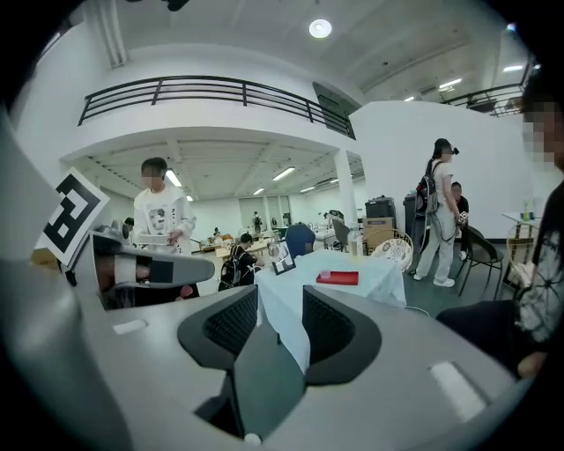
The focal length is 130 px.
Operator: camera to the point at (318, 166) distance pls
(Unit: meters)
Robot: ~3.880 m
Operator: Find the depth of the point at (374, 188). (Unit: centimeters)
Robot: ~281.4 cm
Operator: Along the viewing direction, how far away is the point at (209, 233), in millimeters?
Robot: ~5415 mm
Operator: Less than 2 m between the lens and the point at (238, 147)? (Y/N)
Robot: N
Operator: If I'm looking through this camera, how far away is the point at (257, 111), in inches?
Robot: ~68.3 in
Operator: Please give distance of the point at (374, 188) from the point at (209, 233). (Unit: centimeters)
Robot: ~614.7 cm
